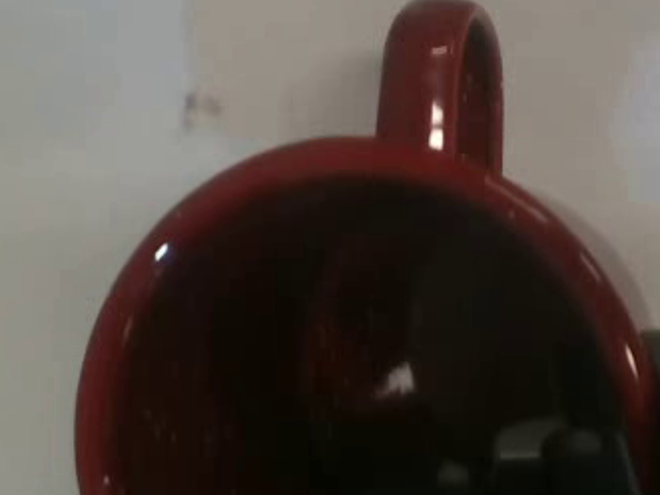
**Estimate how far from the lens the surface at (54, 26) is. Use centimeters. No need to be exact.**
31 centimeters

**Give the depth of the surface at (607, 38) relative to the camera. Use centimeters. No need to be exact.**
27 centimeters

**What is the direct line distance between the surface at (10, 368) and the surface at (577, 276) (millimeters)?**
206 millimeters

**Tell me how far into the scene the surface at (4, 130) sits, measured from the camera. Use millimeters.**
320 millimeters

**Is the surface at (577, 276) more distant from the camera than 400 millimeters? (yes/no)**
no

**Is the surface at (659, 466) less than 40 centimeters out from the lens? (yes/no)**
yes

